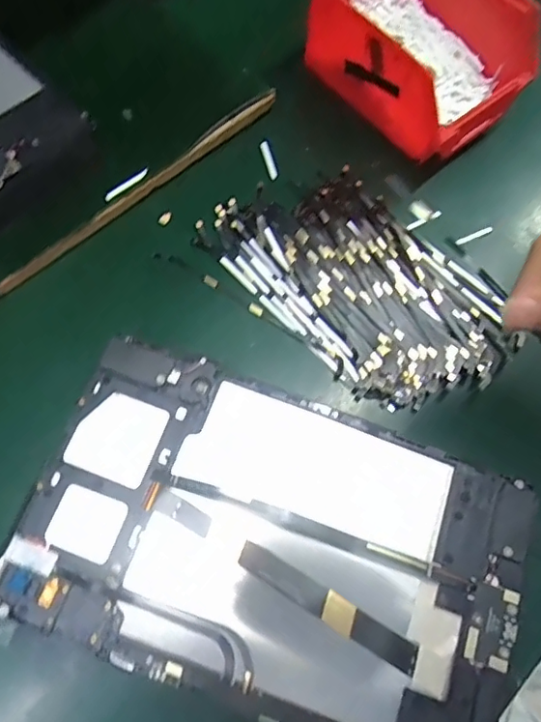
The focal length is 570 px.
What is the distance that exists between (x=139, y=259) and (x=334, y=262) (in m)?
0.123

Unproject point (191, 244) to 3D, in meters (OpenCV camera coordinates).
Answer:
(-0.051, -0.075, 0.367)

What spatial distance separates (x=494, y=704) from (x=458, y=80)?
0.377m

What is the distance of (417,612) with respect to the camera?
0.892 ft

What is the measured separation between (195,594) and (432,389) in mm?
177

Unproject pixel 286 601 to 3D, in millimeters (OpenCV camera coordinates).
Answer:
(8, 115, 270)

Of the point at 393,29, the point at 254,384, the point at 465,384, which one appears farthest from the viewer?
the point at 393,29

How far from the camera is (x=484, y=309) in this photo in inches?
14.50

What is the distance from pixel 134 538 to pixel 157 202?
21.7cm

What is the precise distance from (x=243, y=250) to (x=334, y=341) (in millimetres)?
84

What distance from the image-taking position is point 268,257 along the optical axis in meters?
0.365

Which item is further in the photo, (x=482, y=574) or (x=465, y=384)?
(x=465, y=384)

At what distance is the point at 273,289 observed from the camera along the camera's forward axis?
360 millimetres

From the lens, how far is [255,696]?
0.826 feet

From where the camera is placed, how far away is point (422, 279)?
0.373m

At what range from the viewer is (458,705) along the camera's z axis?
10.14 inches

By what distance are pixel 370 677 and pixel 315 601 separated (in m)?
0.041

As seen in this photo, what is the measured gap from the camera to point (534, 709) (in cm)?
39.8

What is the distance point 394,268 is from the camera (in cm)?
37.2

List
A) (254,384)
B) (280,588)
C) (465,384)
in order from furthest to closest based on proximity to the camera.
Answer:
(465,384)
(254,384)
(280,588)

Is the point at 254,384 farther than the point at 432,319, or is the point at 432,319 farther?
the point at 432,319

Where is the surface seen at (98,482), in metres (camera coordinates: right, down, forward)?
(-0.086, 0.061, 0.281)
